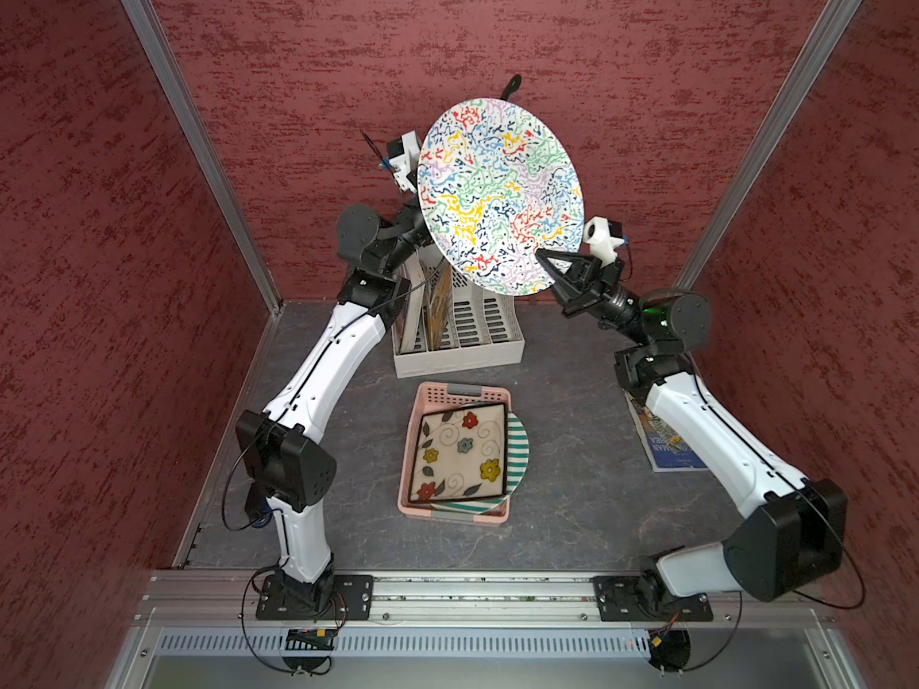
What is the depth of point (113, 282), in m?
0.682
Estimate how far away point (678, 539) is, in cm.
82.6
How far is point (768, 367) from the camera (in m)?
0.899
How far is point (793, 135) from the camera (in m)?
0.834
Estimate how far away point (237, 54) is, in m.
0.774
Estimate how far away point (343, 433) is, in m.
0.966
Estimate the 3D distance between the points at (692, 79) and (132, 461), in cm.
124.9
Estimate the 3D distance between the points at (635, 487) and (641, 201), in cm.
66.8
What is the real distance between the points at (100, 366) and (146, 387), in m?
0.108
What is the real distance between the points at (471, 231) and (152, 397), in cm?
67.9
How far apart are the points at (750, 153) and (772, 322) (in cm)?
37.1
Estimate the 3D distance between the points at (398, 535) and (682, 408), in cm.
58.5
